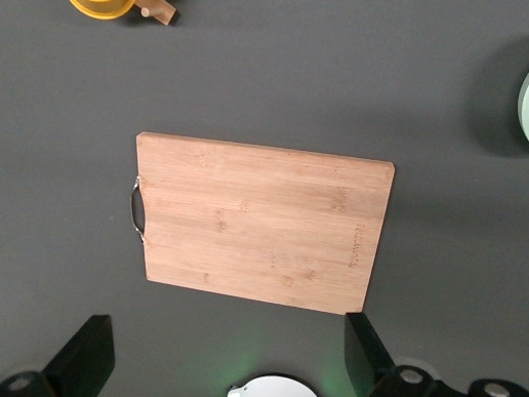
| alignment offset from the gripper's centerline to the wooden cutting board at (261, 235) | 0.7 inches right; 1.4 inches down |
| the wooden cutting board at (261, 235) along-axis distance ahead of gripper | 15.0 inches |
